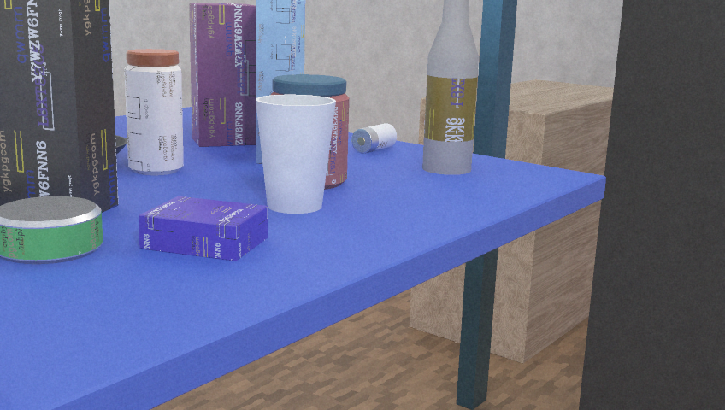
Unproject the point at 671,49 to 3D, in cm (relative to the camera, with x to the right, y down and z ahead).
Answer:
(67.3, -34.0, 184.1)

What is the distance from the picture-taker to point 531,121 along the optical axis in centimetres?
239.7

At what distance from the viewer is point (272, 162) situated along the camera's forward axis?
81.3 cm

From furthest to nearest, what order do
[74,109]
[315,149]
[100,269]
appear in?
[315,149]
[74,109]
[100,269]

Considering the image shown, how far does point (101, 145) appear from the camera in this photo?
79.2 cm

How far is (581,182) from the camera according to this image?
0.996 metres

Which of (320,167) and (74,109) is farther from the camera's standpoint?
(320,167)

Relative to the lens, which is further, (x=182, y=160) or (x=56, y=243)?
(x=182, y=160)

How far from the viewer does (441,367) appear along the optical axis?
2.526 metres

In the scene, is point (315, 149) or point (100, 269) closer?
point (100, 269)

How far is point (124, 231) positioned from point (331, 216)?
0.194 m

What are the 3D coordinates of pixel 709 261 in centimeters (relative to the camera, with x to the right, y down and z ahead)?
(77.0, 12.6, 187.8)

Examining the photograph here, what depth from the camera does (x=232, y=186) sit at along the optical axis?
92.2cm

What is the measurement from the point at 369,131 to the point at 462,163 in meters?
0.153

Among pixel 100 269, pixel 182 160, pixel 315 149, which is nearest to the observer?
pixel 100 269

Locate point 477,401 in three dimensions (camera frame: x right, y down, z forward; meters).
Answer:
(0.311, 0.533, 2.289)

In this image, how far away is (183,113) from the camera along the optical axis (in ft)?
4.559

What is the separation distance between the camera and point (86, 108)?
0.764 metres

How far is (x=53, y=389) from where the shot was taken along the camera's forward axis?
0.466 m

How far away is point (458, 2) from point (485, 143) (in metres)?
1.143

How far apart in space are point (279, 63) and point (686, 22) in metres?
1.152

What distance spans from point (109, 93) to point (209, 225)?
8.01 inches

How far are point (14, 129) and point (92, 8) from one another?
0.133 meters
